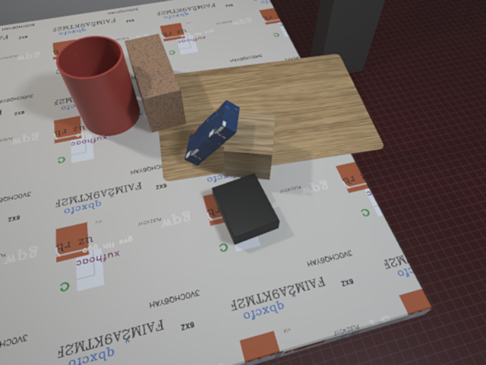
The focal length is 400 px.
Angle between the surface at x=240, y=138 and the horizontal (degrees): 0
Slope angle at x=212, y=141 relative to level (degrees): 90
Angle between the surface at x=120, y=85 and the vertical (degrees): 0
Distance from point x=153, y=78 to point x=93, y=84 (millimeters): 87
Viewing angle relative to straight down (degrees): 34
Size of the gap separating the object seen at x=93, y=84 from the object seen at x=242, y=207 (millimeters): 181
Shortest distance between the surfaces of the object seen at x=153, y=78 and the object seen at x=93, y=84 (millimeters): 7
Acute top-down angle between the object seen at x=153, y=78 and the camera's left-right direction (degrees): 70
